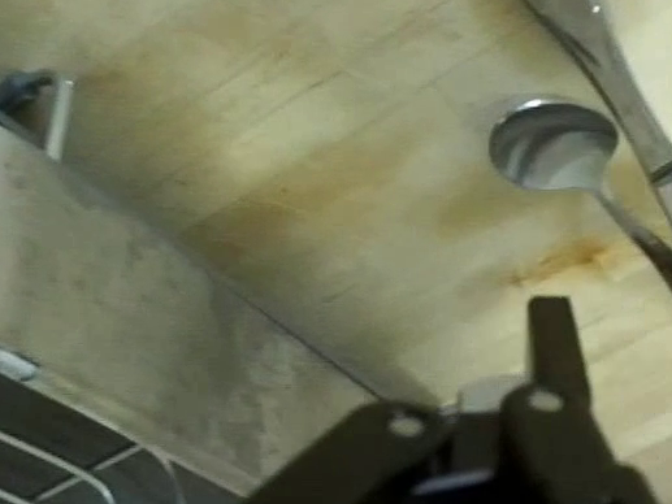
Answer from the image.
<question>Checking: how far is the surface at (69, 233) from my camera right now?</question>
<answer>9.5 inches</answer>
<question>How far is the surface at (320, 281) from the surface at (328, 312)?</question>
<answer>0.8 inches</answer>
<question>Is the surface at (497, 100) or the surface at (584, 242) the nearer one?</question>
<answer>The surface at (497, 100)</answer>
<question>What is the distance between the camera and the surface at (208, 330)?</question>
<answer>10.9 inches</answer>
<question>7.2 inches: is the surface at (443, 179) farther than that from the camera? Answer yes or no.</question>
<answer>Yes</answer>
<question>i need the depth for the surface at (328, 312)</question>
<answer>15.8 inches</answer>
<question>If I'm looking through this camera, how far away is the surface at (320, 281)?</question>
<answer>15.2 inches</answer>
<question>If you stretched a string from the surface at (443, 179) straight to the surface at (497, 100), how long would it be?</question>
<answer>1.5 inches</answer>
